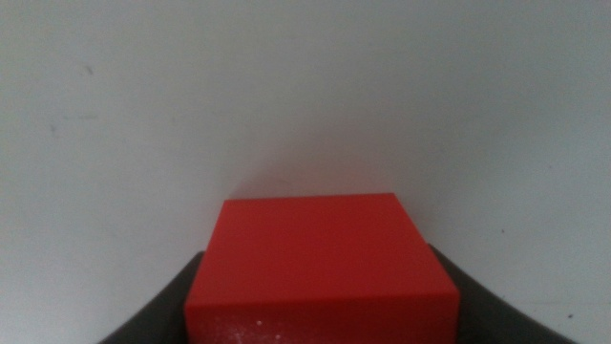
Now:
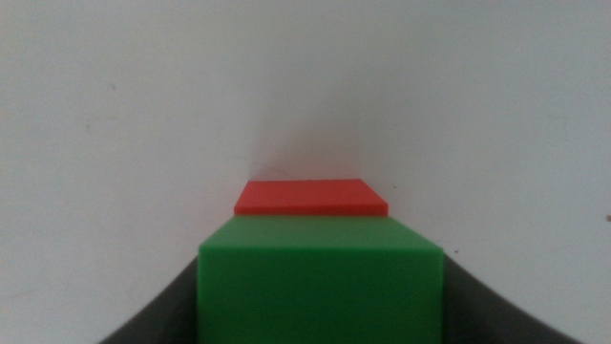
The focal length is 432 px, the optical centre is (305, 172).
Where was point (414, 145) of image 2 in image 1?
[544, 169]
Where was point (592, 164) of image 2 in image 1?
out of view
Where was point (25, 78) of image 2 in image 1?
out of view
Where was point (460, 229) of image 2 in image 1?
[584, 280]
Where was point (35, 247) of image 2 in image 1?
[8, 293]
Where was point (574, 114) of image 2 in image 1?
out of view
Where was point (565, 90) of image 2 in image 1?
out of view
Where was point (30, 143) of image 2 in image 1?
out of view
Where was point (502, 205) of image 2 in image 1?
out of view
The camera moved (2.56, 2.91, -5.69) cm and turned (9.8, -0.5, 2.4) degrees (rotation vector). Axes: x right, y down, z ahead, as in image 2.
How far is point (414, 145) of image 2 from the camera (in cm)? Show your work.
Same point in image 1: (544, 169)
Lens distortion: small
Corrected for the turn = (544, 169) rotated by (-9.8, 0.5, -2.4) degrees = (553, 233)
Disparity in x = 553 - 414 = 139 px
Pixels from centre = 553 - 305 = 248 px
Depth = (focal length * move right - pixels from centre * move ahead) / disparity = (432 * 2.56 - 248 * (-5.69)) / 139 = (1105.92 - (-1411.12)) / 139 = 2517.04 / 139 = 18.1 cm
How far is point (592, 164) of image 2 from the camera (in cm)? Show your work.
Same point in image 1: out of view, so can't triangulate
Depth by eye: about 18.9 cm
